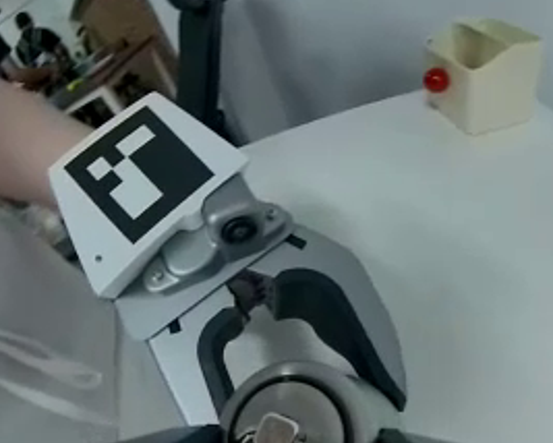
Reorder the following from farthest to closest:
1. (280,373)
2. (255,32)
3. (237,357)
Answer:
1. (255,32)
2. (237,357)
3. (280,373)

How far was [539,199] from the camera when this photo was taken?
0.26 meters

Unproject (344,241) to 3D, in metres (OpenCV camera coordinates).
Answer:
(0.068, 0.019, 0.308)

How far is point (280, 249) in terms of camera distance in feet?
0.58

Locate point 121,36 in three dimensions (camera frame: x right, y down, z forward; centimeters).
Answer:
(-144.0, -175.0, 266.9)

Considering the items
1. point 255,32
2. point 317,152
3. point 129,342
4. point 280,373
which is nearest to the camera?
point 280,373

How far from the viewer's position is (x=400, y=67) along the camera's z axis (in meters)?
0.70

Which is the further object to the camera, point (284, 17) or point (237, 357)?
point (284, 17)

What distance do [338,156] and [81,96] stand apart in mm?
1891

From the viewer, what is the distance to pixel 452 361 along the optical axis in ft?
0.64

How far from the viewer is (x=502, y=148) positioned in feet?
1.05

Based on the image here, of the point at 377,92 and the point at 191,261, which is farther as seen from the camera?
the point at 377,92

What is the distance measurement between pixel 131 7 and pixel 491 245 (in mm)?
2677

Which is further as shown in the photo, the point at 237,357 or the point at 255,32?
the point at 255,32

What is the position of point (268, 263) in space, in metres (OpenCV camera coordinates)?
(-0.005, 0.023, 0.172)

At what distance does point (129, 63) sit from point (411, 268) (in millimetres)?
2172

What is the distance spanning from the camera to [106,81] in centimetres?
166.8

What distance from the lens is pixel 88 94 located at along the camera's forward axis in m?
1.66

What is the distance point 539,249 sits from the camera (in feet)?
0.74

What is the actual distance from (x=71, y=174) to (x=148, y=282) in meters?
0.07

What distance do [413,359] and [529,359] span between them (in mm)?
90

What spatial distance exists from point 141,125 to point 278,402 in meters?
0.16

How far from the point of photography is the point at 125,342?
1.063 feet
